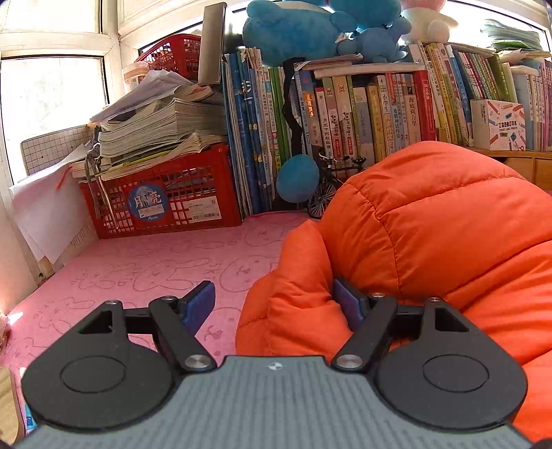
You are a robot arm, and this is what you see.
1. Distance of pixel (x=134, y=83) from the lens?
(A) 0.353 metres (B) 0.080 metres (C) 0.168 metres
A
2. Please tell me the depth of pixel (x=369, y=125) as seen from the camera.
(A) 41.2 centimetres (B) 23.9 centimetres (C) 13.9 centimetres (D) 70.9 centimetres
A
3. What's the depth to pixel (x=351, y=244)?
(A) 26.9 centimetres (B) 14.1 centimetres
B
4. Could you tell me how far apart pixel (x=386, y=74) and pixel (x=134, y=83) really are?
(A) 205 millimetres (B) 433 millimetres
B
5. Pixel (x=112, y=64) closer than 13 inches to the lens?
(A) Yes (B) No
B
